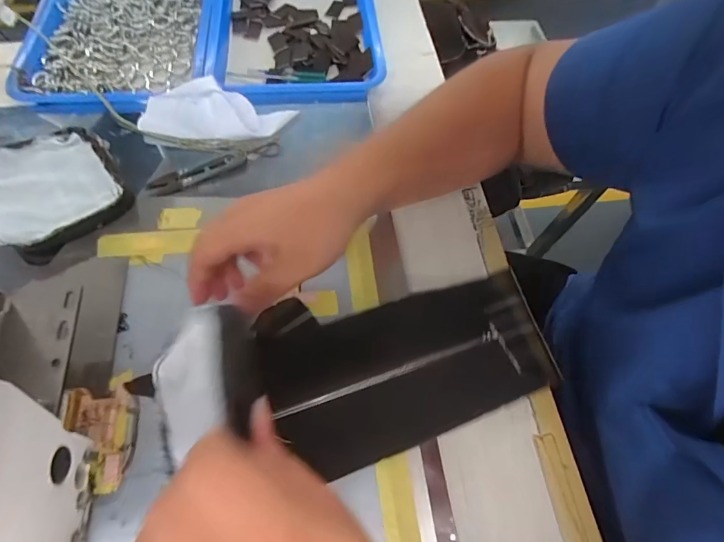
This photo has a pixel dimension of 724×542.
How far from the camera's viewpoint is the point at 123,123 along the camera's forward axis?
0.444 metres

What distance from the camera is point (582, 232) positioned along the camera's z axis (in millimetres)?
950

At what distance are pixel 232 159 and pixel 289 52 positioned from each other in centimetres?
21.6

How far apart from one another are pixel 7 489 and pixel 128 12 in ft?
2.022

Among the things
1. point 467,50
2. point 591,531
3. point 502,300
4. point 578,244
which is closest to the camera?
point 591,531

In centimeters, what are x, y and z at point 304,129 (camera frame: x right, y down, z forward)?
(-6.6, -16.2, 45.8)

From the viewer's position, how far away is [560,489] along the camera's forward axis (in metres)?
0.332

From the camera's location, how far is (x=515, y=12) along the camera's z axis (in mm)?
1931

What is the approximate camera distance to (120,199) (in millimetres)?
381

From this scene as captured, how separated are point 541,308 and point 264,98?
43.6 centimetres

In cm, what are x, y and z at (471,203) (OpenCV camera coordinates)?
(12.2, -7.6, 45.3)

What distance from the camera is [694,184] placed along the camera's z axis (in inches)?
9.39

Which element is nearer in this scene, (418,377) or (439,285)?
(418,377)

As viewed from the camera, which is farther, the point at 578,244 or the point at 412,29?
the point at 578,244

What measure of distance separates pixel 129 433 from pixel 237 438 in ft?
0.663

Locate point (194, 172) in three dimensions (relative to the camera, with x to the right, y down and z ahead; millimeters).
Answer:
(-178, -104, 421)

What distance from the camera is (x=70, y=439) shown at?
0.205m

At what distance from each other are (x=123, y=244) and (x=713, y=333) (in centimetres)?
45.5

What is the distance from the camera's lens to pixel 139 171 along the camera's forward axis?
452 millimetres

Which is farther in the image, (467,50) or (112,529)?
(467,50)

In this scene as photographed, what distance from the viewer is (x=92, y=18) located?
1.750 feet

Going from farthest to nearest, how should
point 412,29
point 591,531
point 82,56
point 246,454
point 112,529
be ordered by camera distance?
point 412,29 → point 82,56 → point 591,531 → point 112,529 → point 246,454

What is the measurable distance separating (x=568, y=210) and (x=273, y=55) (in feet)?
2.398
